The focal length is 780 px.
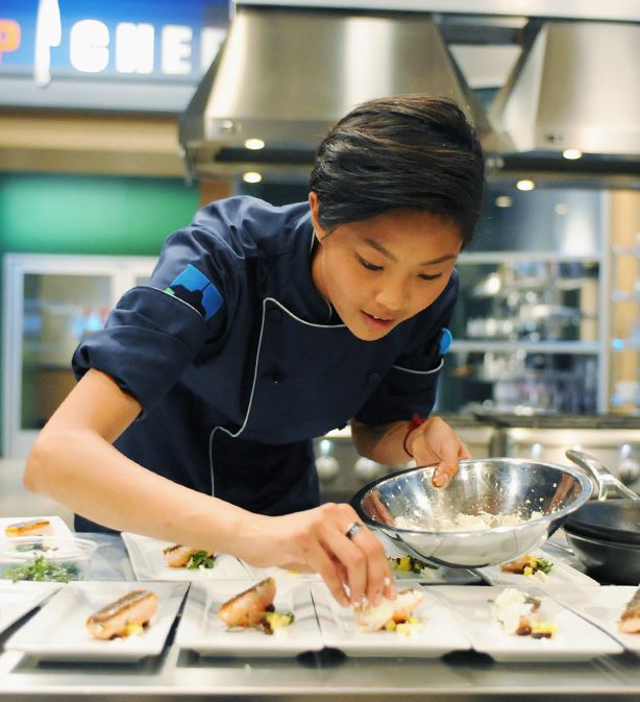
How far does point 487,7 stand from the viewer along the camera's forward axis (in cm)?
344

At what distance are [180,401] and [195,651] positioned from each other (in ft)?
2.87

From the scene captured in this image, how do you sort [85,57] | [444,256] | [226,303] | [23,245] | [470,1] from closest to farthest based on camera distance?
[444,256]
[226,303]
[470,1]
[85,57]
[23,245]

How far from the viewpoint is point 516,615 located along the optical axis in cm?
104

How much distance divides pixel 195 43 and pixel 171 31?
0.58ft

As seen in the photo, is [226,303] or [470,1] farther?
[470,1]

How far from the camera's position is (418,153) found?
1.12 metres

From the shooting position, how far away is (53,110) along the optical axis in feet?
18.5

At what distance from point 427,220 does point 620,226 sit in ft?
18.0

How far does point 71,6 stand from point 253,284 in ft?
15.2

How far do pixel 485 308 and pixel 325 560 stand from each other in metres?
5.67

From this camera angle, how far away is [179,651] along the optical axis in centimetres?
97

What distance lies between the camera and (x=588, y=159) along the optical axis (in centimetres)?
357

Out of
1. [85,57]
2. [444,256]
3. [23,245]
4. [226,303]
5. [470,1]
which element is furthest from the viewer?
[23,245]

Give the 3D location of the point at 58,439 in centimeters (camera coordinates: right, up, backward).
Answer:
(-36, -12, -106)

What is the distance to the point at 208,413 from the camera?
5.76ft

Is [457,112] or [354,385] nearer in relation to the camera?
[457,112]

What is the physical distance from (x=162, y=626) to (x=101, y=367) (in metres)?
0.39

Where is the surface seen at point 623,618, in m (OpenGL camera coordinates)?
(0.42, -0.37, -1.06)

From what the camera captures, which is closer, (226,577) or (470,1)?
(226,577)

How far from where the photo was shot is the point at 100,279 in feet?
24.0

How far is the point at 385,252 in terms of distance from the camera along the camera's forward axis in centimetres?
115

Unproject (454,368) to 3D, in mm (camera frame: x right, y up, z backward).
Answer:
(1109, -146, -6379)
